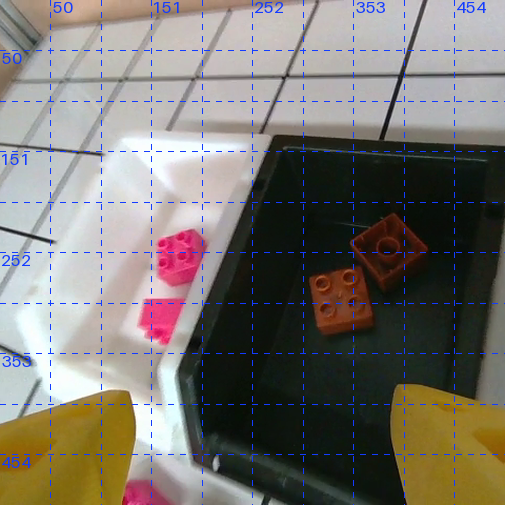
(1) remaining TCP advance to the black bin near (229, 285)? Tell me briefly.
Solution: 10.8 cm from the fingertips.
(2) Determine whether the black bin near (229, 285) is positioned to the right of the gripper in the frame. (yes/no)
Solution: no
